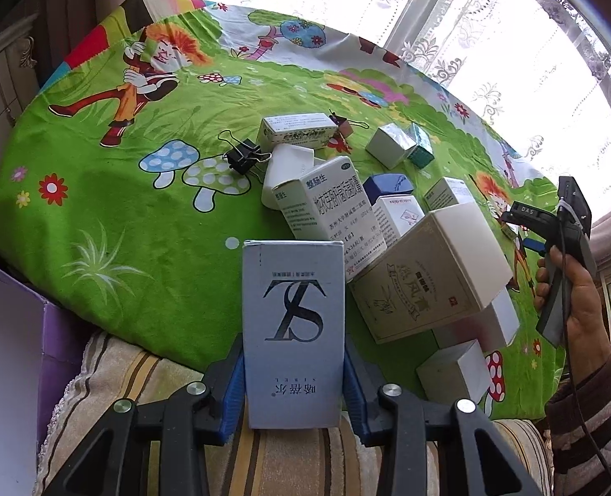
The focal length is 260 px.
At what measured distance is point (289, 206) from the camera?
5.89 inches

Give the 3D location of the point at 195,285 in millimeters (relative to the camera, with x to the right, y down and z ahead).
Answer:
(-71, 23, 154)

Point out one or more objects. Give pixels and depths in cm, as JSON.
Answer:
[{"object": "binder clip", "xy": [243, 154], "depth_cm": 19.8}, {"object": "pale blue box", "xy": [293, 335], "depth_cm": 9.2}, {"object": "cream box", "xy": [422, 285], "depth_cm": 12.0}, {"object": "tall white medicine box", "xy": [330, 206], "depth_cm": 14.4}, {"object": "tabletop", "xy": [130, 243], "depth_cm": 15.1}]

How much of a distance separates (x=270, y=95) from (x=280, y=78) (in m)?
0.072

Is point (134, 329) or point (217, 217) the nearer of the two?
point (134, 329)

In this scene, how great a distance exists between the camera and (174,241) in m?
0.162

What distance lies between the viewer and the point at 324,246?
0.096 metres

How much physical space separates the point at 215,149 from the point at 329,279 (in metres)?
0.184

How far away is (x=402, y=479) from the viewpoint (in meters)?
0.037

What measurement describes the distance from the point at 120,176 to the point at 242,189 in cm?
11.0

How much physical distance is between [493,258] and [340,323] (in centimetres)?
9.1

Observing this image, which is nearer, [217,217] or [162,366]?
[162,366]

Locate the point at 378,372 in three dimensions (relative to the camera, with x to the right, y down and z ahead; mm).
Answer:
(28, 46, 85)

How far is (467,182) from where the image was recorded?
1.148ft

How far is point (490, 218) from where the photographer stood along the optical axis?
32.7cm

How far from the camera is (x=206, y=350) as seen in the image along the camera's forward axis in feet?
0.449

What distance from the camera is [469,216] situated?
118 mm
